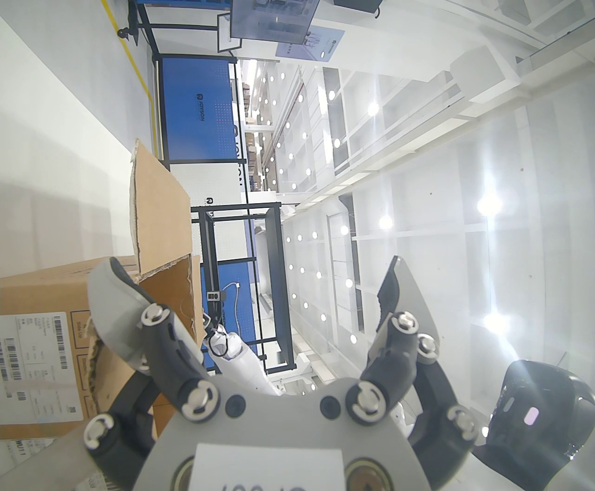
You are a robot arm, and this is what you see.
depth of the spot at pixel [208, 78]:
3.07 meters
estimated 3D distance, the spot at pixel [208, 78] to the spot at pixel [441, 155]:
3.35 meters
the spot at pixel [503, 341] z distance from camera:
2.03 meters
point-to-point distance the spot at pixel [515, 125]–the spot at pixel [503, 341]:
2.08 meters
closest to lens, the spot at pixel [515, 125] or the spot at pixel [482, 408]:
the spot at pixel [515, 125]
the spot at pixel [499, 206] camera depth:
2.06 meters
the spot at pixel [306, 274] depth:
6.38 meters
Euclidean the spot at pixel [306, 274]–the spot at pixel [499, 206]:
4.70 meters
